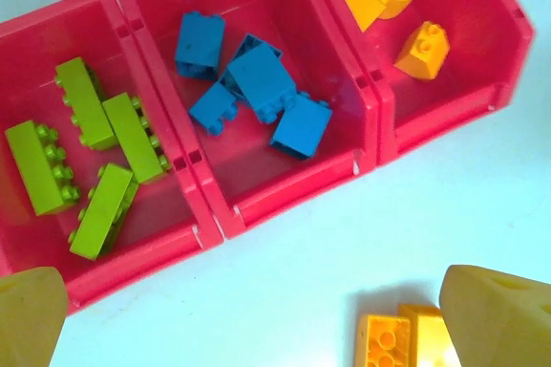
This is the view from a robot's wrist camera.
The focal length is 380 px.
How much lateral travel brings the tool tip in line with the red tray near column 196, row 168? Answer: I'd say 1.2in left.
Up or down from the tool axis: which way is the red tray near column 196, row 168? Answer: The gripper should go down.
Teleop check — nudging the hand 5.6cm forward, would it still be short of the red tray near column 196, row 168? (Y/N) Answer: Y
